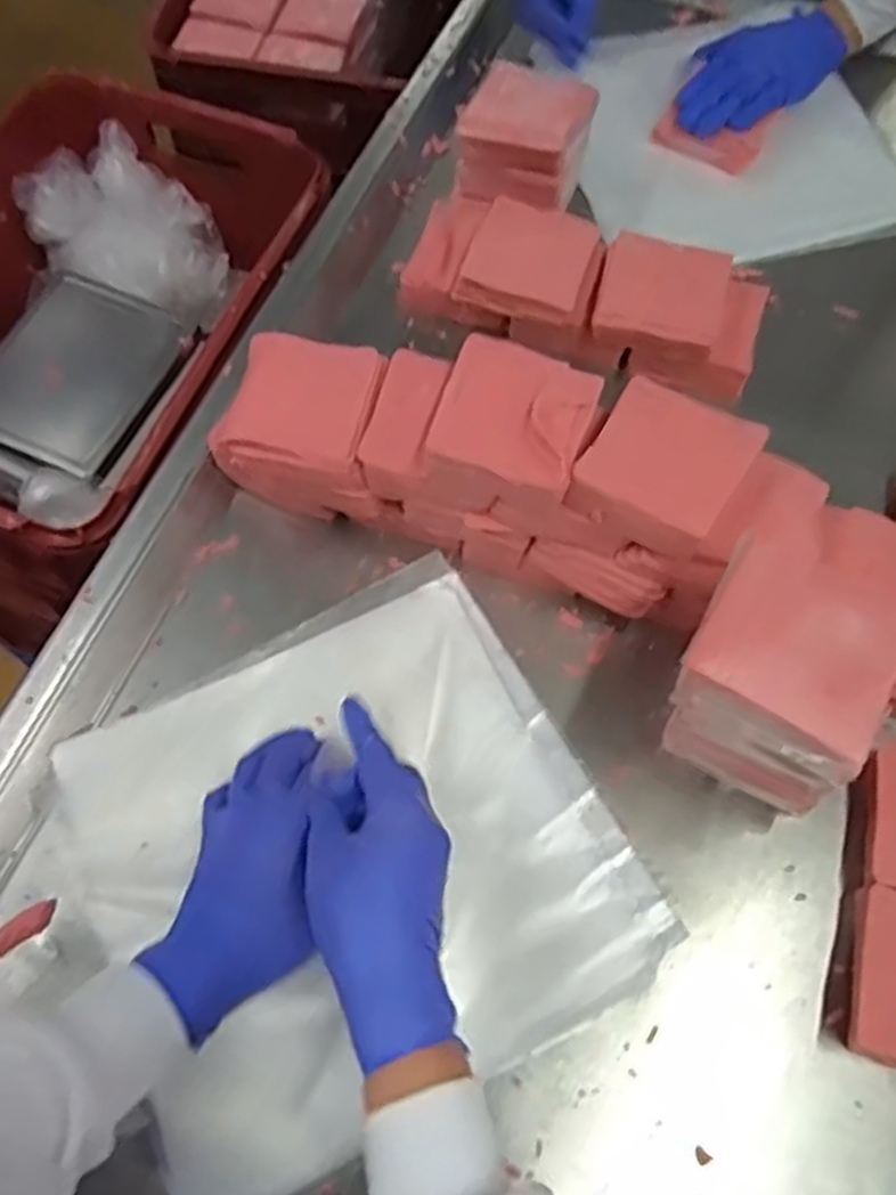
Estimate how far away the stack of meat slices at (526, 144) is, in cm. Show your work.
Edges: (525, 66), (490, 202)
Physical size ≈ 11.5 cm
Size in the image = √((525 − 490)² + (202 − 66)²) = 140 px
Focal length ≈ 900 px
Distance = focal length × physical size / size in the image = 900 × 11.5 / 140 = 73.9 cm
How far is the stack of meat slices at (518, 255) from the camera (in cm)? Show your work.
Edges: (469, 246), (595, 282)
Physical size ≈ 10.0 cm
Size in the image = √((595 − 469)² + (282 − 246)²) = 131 px
Distance = focal length × physical size / size in the image = 900 × 10.0 / 131 = 68.7 cm
